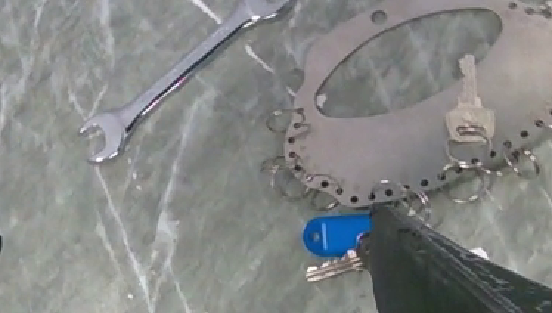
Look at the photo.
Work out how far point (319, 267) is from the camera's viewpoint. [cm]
approx. 36.0 cm

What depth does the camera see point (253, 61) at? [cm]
approx. 40.5 cm

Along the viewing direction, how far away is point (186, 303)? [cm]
approx. 37.1 cm

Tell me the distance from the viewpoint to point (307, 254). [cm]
approx. 36.5 cm

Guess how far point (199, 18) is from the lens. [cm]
approx. 42.2 cm

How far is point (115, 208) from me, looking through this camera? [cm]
approx. 39.7 cm

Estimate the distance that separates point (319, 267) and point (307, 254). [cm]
approx. 1.0 cm

